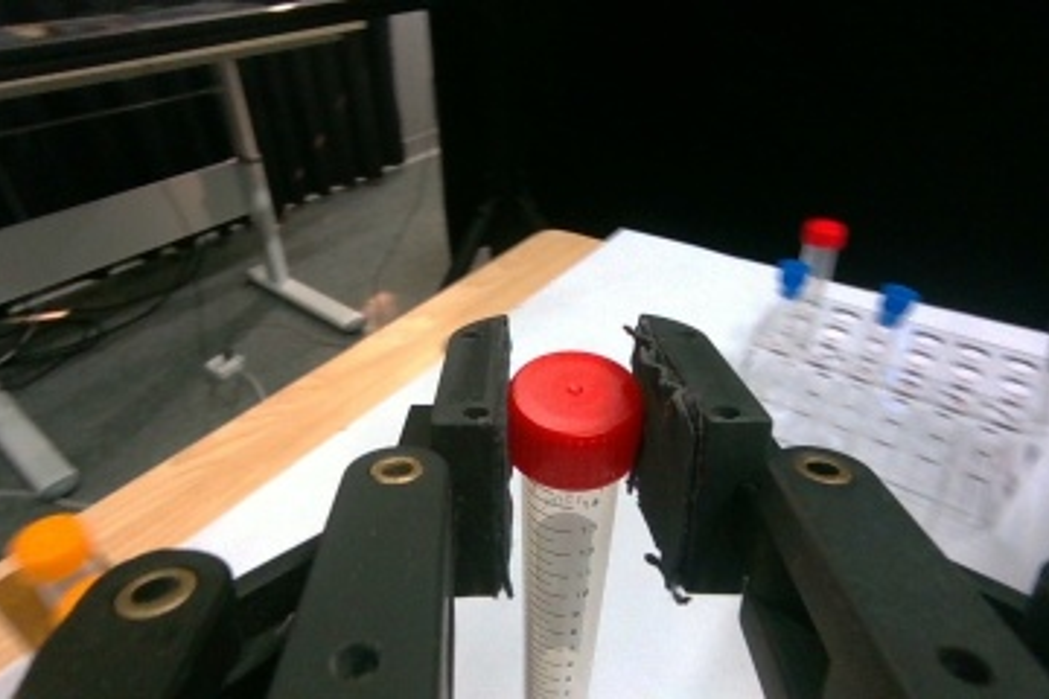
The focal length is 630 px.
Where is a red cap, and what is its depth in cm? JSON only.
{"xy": [575, 397], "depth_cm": 8.8}
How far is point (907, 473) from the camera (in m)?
0.367
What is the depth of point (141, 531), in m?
0.388
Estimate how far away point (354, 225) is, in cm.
226.2
